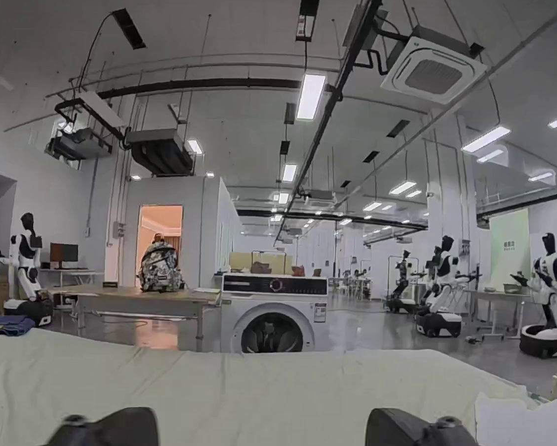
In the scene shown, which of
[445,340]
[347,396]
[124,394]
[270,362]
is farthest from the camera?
[445,340]

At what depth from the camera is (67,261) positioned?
4.525 meters

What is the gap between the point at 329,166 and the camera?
8722mm

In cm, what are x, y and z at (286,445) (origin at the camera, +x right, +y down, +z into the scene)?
(2.0, 36.6, 36.8)

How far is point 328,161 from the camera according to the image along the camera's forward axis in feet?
28.433

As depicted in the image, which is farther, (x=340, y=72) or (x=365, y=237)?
(x=365, y=237)

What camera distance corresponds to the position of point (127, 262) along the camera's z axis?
19.922ft

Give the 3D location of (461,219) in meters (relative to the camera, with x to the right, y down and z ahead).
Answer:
(4.382, -0.289, 5.956)

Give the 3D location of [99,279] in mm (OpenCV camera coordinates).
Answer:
(-3868, 1053, 5204)

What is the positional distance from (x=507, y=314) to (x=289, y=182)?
6495mm

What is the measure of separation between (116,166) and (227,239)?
354.8 centimetres

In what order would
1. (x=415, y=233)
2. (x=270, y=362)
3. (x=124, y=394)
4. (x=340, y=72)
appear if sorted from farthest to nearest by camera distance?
(x=415, y=233)
(x=340, y=72)
(x=270, y=362)
(x=124, y=394)

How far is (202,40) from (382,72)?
326.7 centimetres

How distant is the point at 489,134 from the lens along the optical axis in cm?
403.0

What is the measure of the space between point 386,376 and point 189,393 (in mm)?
553

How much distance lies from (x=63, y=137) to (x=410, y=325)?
783.6 centimetres

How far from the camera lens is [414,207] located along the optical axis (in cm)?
793.0

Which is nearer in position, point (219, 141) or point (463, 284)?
point (463, 284)

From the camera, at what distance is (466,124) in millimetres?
6547

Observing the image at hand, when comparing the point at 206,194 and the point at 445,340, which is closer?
the point at 445,340

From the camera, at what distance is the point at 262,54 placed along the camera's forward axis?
15.373 feet

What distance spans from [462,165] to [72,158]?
9243 millimetres

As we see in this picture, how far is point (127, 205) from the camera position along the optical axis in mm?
6328
